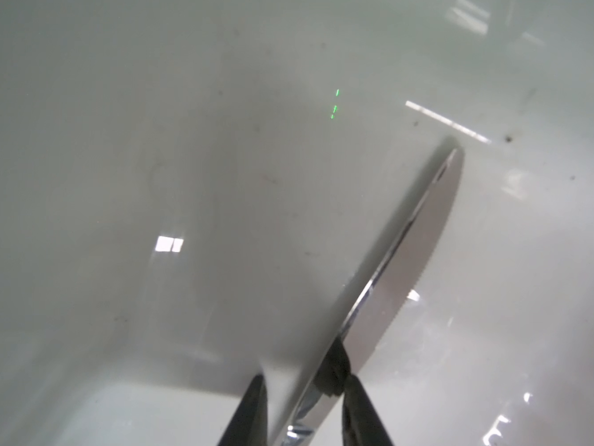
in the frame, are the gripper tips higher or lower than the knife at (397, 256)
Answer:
lower
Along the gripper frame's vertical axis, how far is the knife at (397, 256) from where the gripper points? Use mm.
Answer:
up by 43
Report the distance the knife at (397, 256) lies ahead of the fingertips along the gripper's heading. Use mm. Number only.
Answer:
8
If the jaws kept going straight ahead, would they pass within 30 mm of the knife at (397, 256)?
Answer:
no
